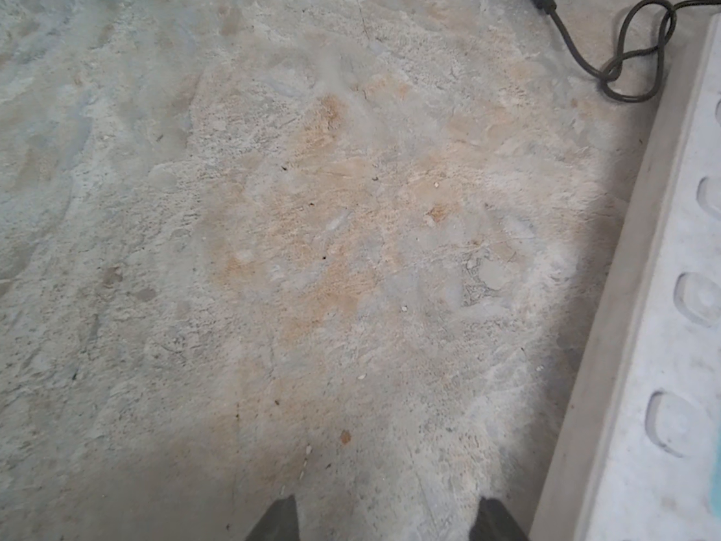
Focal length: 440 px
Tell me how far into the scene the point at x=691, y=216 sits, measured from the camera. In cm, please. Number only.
15.1
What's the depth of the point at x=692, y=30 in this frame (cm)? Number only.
23.1
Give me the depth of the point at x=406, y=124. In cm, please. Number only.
19.0
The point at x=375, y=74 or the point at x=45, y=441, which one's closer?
point at x=45, y=441
